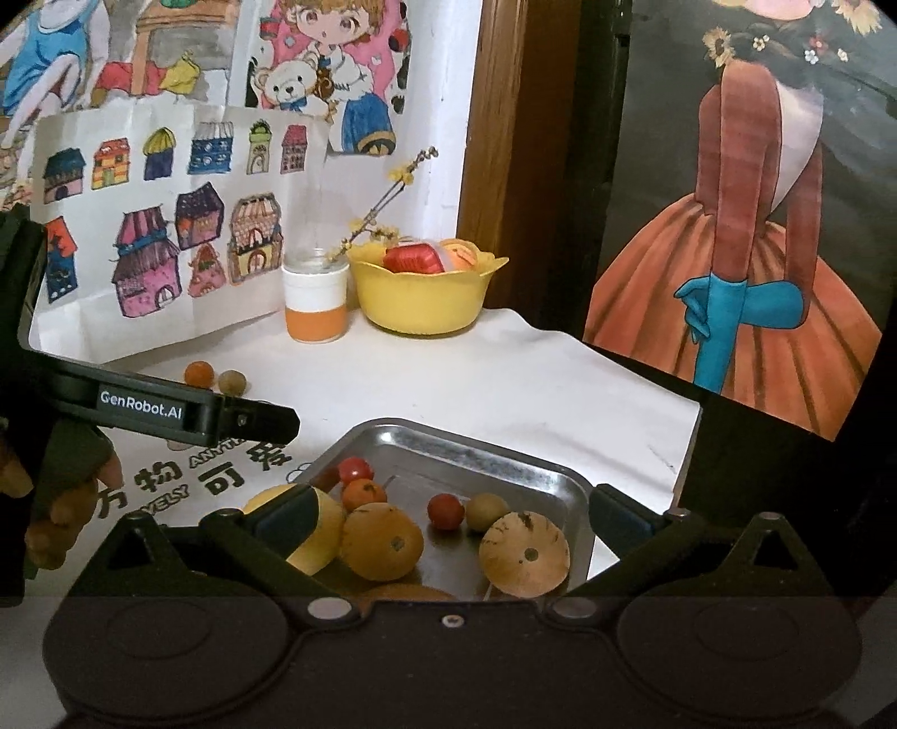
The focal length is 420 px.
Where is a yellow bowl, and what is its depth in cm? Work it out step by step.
Pixel: (400, 302)
Opposite edges: (356, 286), (484, 295)
Size in the image = √((484 - 356)² + (295 - 286)²) = 128 px
Actual size ≈ 16.1 cm
Distance = focal length × actual size / size in the image = 420 × 16.1 / 128 = 52.8 cm
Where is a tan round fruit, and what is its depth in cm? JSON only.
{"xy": [381, 548], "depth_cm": 21.3}
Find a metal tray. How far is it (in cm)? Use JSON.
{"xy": [419, 461], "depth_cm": 32.9}
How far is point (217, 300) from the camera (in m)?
0.414
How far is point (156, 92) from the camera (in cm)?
25.4
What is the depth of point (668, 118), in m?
0.551
